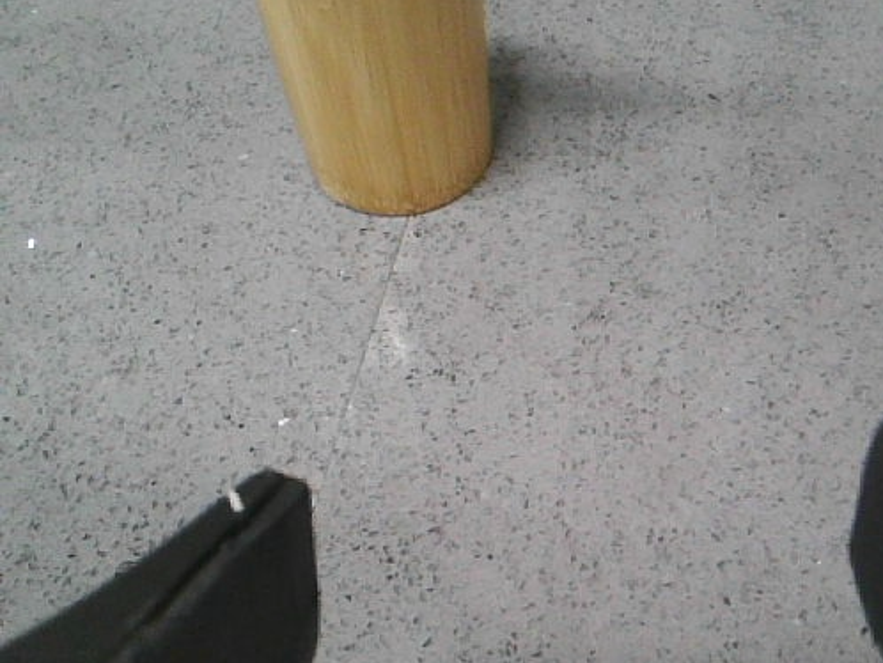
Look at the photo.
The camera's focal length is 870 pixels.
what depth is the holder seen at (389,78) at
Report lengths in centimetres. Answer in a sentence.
The distance from the camera to the holder seen at (389,78) is 30.5 cm.
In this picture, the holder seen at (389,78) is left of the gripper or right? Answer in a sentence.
Aligning the TCP with the holder seen at (389,78) requires a shift to the left.
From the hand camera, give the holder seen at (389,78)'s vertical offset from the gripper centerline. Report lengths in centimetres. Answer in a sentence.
Relative to where the jaws point in the wrist view, the holder seen at (389,78) is 3.2 cm up.
